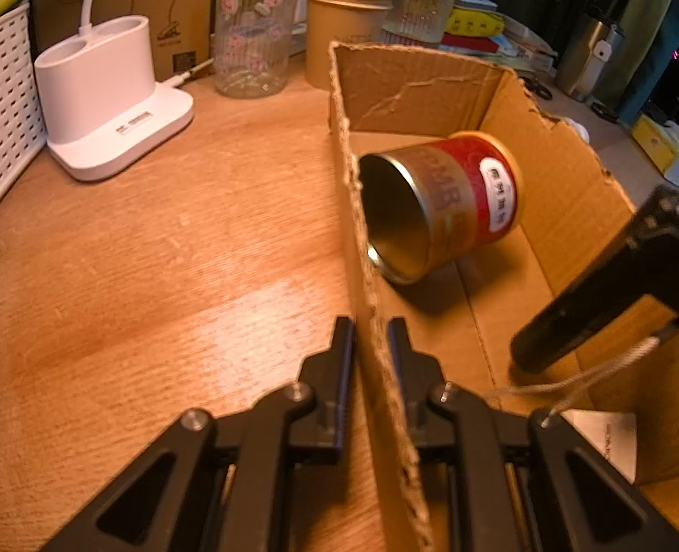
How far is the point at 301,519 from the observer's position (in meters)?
0.09

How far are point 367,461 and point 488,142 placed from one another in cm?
14.1

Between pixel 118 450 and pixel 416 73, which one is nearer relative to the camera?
pixel 118 450

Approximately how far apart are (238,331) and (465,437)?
0.10 metres

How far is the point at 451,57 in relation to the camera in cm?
17.1

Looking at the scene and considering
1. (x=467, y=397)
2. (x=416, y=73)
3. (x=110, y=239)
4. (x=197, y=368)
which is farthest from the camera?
(x=416, y=73)

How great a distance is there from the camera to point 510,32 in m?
0.41

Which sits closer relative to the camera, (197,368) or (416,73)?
(197,368)

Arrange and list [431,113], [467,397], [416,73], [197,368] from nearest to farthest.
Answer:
[467,397] < [197,368] < [416,73] < [431,113]

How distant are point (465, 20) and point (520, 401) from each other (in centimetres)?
44.4

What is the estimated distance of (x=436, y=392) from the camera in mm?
79

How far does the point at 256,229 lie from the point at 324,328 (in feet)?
0.20

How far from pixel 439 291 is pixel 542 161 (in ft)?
0.33

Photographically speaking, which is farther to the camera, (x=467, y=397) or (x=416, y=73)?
(x=416, y=73)

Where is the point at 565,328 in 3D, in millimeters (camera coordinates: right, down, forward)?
(77, 20, 95)

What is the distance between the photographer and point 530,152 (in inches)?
6.61

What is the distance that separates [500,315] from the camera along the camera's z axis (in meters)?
0.15

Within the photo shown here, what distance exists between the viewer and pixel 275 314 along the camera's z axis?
0.14 meters

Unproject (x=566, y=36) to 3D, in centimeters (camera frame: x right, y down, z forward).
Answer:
(75.2, -79.1, 70.5)

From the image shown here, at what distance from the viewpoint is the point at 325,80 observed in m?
0.24

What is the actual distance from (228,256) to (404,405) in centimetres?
10.5

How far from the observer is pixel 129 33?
0.14 m

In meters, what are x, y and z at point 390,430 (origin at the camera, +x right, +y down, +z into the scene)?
(0.011, 0.036, 0.072)
